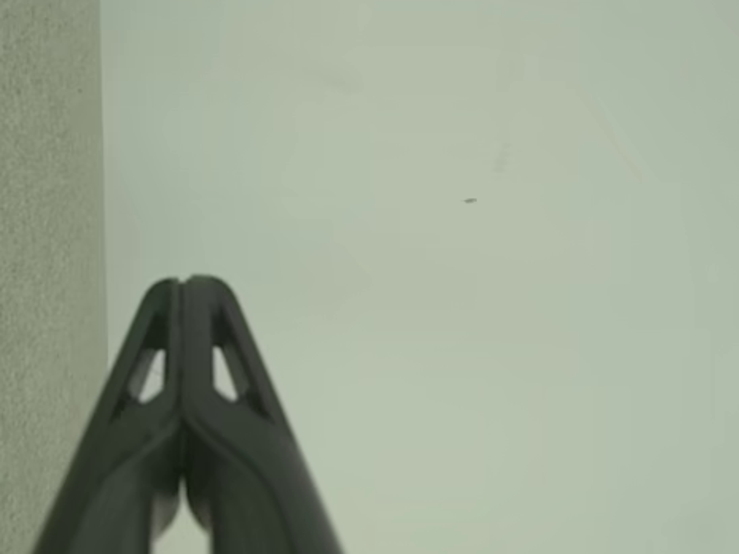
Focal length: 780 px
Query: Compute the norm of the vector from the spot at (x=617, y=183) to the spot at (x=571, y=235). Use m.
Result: The direct distance between the spot at (x=617, y=183) and the spot at (x=571, y=235) works out to 0.03 m.
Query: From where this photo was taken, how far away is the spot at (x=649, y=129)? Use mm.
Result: Seen from the camera, the spot at (x=649, y=129) lies at a depth of 409 mm.
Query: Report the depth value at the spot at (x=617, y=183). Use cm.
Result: The camera sees the spot at (x=617, y=183) at a depth of 42 cm.
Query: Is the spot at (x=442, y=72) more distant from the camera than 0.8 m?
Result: Nope.
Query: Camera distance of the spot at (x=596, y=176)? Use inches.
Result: From where the picture was taken, the spot at (x=596, y=176) is about 16 in away.
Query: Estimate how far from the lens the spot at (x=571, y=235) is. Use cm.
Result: Looking through the camera, the spot at (x=571, y=235) is about 43 cm away.
